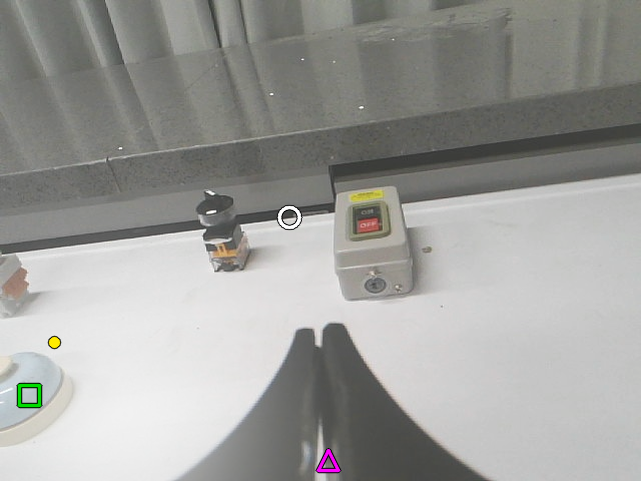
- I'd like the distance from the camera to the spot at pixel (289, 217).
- 54.4 cm
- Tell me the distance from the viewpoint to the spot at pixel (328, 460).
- 9.3 cm
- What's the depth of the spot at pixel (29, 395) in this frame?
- 32.9 cm
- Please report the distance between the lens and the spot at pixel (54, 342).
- 41.8 cm
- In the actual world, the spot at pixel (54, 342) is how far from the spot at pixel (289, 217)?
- 25.2 cm
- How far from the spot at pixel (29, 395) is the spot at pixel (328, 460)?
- 31.1 cm
